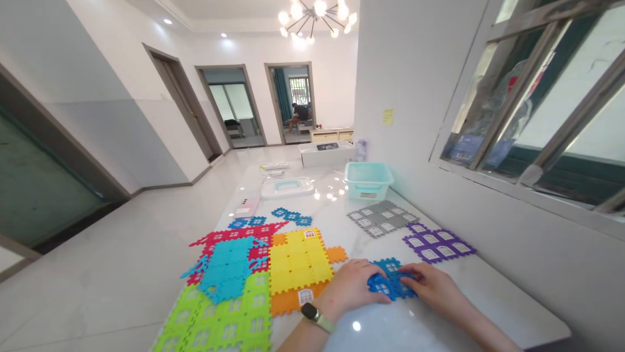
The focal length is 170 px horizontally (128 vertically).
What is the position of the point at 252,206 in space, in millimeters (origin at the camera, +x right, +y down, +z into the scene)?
(-240, 163, 698)

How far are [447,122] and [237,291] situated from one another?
740mm

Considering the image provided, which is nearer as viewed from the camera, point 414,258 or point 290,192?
point 414,258

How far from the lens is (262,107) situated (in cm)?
380.8

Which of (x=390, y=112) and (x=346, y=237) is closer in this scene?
(x=346, y=237)

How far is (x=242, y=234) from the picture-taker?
0.553m

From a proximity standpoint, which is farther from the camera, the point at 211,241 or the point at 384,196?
the point at 384,196

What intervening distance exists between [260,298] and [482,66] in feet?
2.608

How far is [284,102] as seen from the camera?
21.775ft

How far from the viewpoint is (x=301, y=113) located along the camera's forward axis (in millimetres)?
5711

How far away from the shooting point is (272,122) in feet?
13.248

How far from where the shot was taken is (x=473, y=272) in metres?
0.368

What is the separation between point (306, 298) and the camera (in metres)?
0.348

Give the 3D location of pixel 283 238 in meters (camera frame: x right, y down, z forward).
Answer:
(-0.087, 0.248, 0.513)

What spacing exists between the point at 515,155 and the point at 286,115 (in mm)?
7362

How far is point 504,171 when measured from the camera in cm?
43.0

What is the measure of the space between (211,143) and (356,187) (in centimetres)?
399.9

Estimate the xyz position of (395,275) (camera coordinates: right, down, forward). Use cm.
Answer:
(18.7, 29.6, 37.3)

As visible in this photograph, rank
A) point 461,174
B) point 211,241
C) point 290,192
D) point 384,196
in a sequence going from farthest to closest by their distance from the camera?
1. point 290,192
2. point 384,196
3. point 211,241
4. point 461,174

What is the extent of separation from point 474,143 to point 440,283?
42.8 centimetres

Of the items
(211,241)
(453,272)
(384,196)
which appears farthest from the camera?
(384,196)

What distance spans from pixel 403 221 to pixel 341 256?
0.838 feet

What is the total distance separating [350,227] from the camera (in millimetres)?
534
